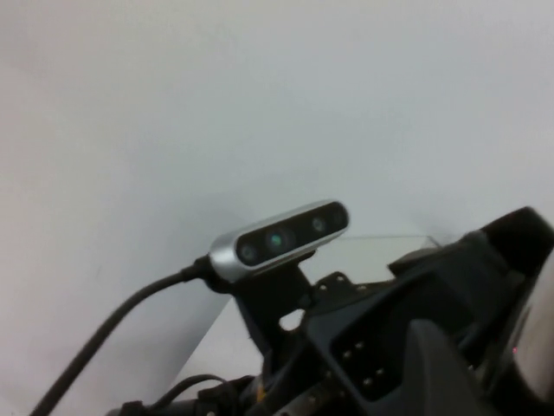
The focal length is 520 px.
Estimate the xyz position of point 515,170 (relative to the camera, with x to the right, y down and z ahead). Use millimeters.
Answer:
(251, -51, 554)

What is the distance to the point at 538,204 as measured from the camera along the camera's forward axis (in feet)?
1.882

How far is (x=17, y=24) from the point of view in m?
0.692

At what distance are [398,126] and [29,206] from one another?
1.938 feet

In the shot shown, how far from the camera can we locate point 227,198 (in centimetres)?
81.5

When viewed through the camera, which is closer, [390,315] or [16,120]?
[390,315]

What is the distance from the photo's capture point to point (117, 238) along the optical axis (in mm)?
868

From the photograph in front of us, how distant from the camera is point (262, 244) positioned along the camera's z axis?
0.255m

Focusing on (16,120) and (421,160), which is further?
(16,120)

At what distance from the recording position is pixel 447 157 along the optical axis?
0.603m

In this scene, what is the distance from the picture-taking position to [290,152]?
2.394 feet

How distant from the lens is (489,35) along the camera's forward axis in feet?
1.630

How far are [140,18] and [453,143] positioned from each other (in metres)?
0.408

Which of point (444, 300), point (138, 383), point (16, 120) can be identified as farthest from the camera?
point (138, 383)

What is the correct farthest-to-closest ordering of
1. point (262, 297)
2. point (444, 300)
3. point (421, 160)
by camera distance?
point (421, 160) > point (262, 297) > point (444, 300)

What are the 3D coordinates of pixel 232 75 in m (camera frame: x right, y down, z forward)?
(-0.055, -0.185, 0.677)

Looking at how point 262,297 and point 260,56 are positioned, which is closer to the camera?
point 262,297

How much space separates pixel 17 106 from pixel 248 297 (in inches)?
26.04

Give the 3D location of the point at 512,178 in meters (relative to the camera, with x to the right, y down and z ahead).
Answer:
(0.252, -0.043, 0.565)

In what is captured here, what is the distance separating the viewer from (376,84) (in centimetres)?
60.2

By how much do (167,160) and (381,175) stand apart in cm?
31.5

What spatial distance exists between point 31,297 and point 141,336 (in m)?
0.198

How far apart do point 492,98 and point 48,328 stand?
809 millimetres
